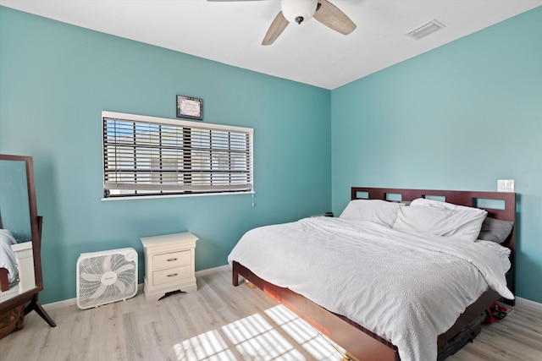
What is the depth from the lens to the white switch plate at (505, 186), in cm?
246.7
